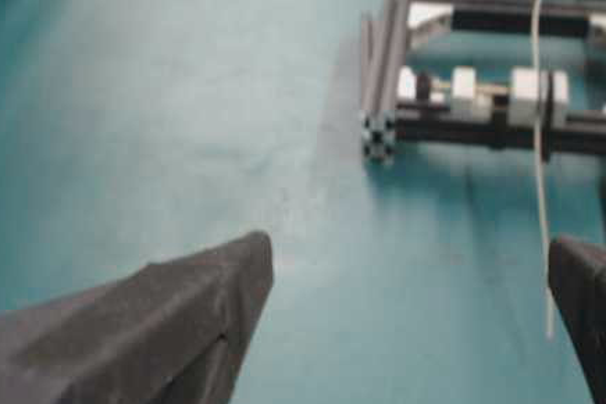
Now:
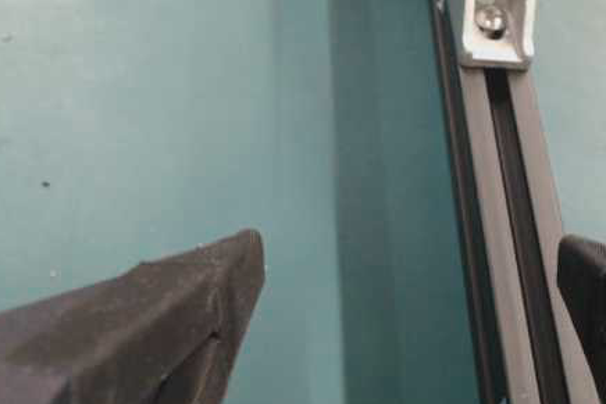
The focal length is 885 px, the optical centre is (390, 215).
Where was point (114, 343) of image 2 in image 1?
on the gripper
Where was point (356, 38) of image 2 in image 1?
out of view
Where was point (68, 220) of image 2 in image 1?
out of view
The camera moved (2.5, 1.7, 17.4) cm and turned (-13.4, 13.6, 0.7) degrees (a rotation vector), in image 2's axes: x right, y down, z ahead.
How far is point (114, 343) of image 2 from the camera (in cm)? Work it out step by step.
Same point in image 1: it moves with the camera, so can't triangulate
Depth ~ 9.9 cm
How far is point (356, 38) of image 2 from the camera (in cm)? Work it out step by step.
Same point in image 1: out of view, so can't triangulate
Depth ~ 27.5 cm
